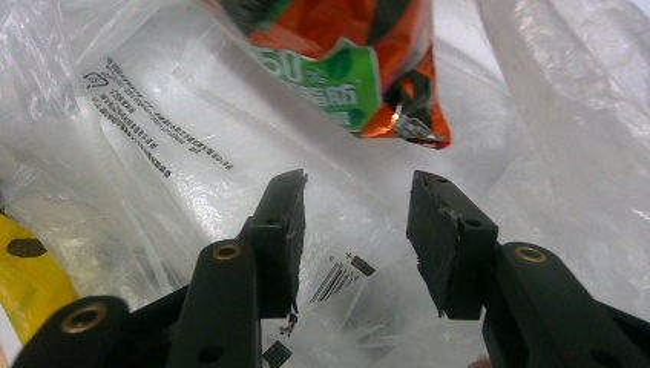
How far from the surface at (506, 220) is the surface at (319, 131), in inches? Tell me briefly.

It's about 4.2 in.

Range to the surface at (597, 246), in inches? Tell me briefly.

That's 6.0 in.

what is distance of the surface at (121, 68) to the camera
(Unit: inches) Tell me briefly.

I'd estimate 7.8 in.

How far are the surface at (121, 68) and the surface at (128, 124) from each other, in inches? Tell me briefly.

About 1.9 in.

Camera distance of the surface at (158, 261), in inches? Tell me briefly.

I'd say 5.7 in.

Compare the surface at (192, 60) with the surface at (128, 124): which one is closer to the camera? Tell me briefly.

The surface at (128, 124) is nearer.

